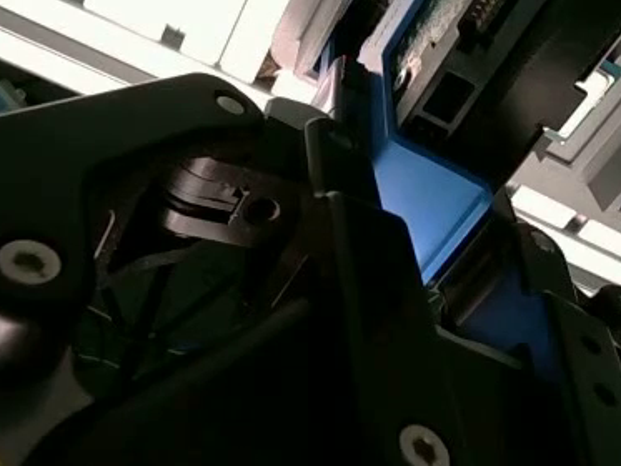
(1) Where along the depth axis is the spot at x=198, y=375, counting from the camera?
Solution: It's about 7.2 cm away.
(2) Where along the depth axis is the spot at x=395, y=80, counting from the camera?
Solution: It's about 13.9 cm away.
(3) Where along the depth axis is the spot at x=248, y=327, counting from the camera?
Solution: It's about 8.2 cm away.
(4) Where along the depth axis is the spot at x=526, y=132, counting from the camera?
Solution: It's about 11.4 cm away.
(5) Where along the depth axis is the spot at x=383, y=355, counting from the camera?
Solution: It's about 7.5 cm away.
(6) Where along the depth axis is the spot at x=586, y=223, counting from the camera?
Solution: It's about 30.3 cm away.
(7) Looking at this photo, what's the depth of the spot at x=82, y=406?
Solution: 6.8 cm or so.
(8) How long would a straight line from the spot at x=526, y=132 to the spot at x=248, y=327 be?
Solution: Looks like 6.3 cm.
